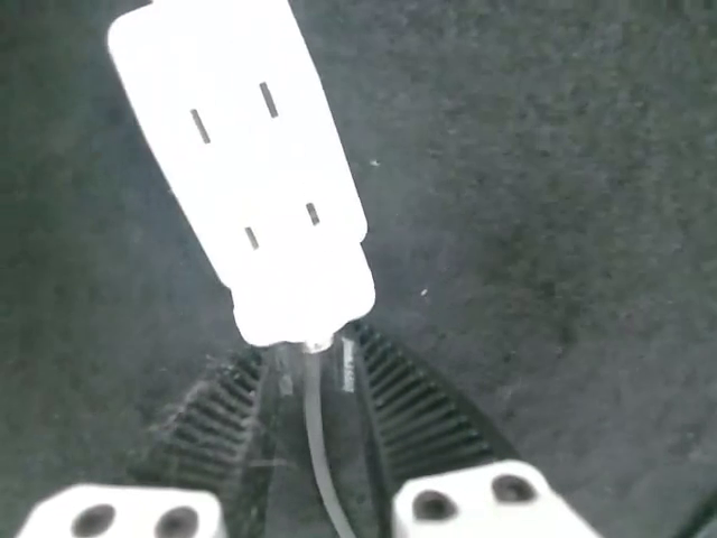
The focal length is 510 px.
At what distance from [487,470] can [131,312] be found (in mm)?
82

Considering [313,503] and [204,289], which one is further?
[313,503]

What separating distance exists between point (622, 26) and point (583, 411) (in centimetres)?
9.8

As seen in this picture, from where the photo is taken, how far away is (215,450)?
0.275 feet

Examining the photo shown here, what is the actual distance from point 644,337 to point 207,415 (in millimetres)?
111

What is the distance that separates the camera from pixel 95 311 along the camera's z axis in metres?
0.114

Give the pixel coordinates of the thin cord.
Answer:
[313, 437]

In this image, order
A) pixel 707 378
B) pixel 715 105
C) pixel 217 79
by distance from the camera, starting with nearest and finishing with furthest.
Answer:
pixel 217 79, pixel 715 105, pixel 707 378

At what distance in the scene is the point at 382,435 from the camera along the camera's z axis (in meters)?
0.089

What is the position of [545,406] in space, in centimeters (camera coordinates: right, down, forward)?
(5.3, 3.9, 14.0)

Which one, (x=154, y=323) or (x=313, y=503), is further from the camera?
(x=313, y=503)

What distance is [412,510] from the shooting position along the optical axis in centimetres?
7.1

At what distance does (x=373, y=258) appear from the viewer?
4.57 inches

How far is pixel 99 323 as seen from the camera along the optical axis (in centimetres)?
11.5

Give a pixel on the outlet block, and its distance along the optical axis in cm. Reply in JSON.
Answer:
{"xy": [241, 168], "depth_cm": 8.8}

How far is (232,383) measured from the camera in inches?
3.91

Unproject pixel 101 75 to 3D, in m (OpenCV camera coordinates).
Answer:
(-0.046, -0.035, 0.094)

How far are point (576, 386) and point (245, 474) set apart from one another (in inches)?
3.78

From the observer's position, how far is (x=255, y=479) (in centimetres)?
8.7
